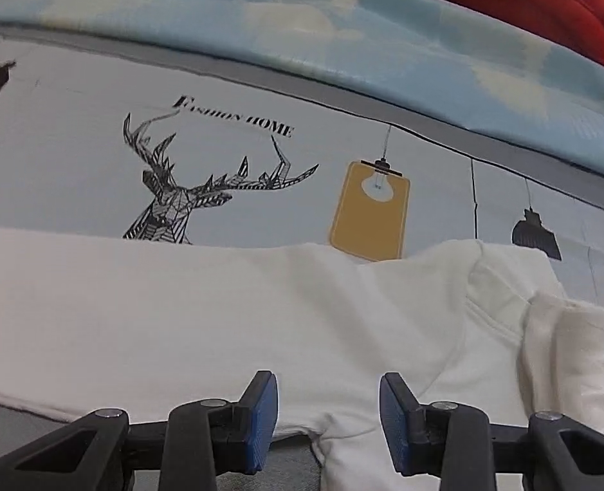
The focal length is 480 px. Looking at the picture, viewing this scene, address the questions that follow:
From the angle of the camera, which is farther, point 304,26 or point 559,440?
point 304,26

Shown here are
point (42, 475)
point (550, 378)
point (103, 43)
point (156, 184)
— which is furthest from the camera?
point (103, 43)

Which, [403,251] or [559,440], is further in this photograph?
[403,251]

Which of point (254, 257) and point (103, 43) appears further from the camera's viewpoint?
point (103, 43)

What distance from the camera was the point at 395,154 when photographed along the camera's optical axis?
47.6 cm

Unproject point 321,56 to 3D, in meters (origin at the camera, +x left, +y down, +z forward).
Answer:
(-0.021, -0.227, 0.546)

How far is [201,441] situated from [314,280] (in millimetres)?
268

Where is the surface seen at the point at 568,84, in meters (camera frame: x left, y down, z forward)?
(-0.409, -0.256, 0.631)

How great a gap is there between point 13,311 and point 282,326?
0.19m

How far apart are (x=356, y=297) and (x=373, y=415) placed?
91 mm

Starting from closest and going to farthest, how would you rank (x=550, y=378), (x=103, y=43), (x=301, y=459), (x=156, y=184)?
(x=301, y=459)
(x=550, y=378)
(x=156, y=184)
(x=103, y=43)

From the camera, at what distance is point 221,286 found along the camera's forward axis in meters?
0.33

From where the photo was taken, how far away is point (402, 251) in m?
0.39

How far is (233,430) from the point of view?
97mm

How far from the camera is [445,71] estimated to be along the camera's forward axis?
0.57 m

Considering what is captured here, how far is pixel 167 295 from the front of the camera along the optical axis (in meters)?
0.32

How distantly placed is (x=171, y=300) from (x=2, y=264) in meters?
0.14

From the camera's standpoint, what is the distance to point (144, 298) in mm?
316

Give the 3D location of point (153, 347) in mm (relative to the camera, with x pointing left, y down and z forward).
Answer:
(96, 65, 293)

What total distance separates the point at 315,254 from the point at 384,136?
0.631 feet

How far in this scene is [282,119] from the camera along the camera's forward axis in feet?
1.57

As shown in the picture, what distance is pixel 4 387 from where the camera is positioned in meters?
0.25

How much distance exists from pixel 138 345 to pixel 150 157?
0.610 feet
